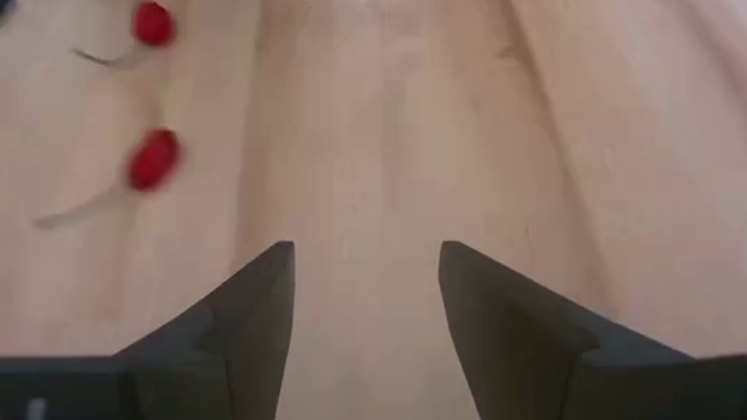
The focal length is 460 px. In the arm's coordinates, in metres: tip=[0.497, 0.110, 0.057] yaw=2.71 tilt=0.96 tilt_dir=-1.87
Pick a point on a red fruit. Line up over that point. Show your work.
Red fruit: pixel (157, 155)
Going straight down, the gripper lands at: (393, 328)
Offset right in the image ≈ -0.100 m
Offset up in the image ≈ 0.077 m
Image right, in the arm's axes = (cos(yaw), sin(yaw)) = (cos(2.71), sin(2.71)) = (-0.908, 0.418)
Image up, in the arm's axes = (-sin(yaw), cos(yaw)) = (-0.418, -0.908)
Move = offset right × image right + offset up × image up = -0.100 × (-0.908, 0.418) + 0.077 × (-0.418, -0.908) = (0.059, -0.112) m
Goal = tip + move = (0.497, 0.110) + (0.059, -0.112) = (0.556, -0.002) m
Distance to move = √(0.059² + (-0.112)²) = 0.127 m
Already lined up (within 0.02 m)? 0.127 ≥ 0.02, so no
